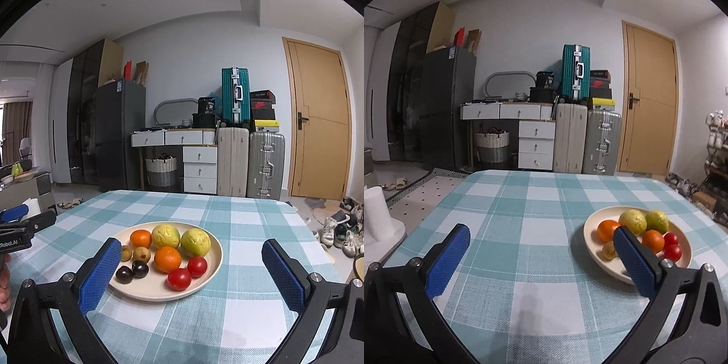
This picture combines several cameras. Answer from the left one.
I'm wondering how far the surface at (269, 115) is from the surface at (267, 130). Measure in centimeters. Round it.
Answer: roughly 17 centimeters
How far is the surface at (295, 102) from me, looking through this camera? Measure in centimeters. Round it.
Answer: roughly 169 centimeters
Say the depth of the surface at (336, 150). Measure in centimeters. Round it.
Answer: roughly 161 centimeters
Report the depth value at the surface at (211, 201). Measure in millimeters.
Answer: roughly 545 millimeters
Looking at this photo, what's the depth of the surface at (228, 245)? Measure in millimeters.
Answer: roughly 302 millimeters
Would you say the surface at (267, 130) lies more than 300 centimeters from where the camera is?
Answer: no
